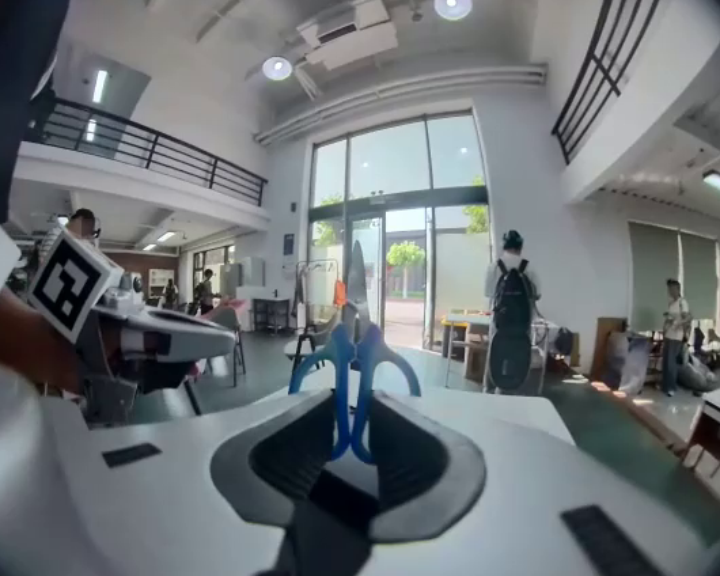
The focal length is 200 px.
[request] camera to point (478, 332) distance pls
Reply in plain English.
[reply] Point (478, 332) is at a depth of 2424 millimetres.
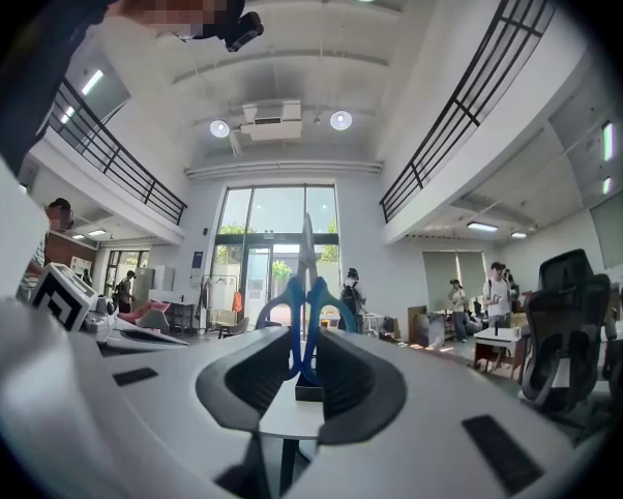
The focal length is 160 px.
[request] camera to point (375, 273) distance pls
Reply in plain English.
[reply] Point (375, 273) is at a depth of 3897 millimetres.
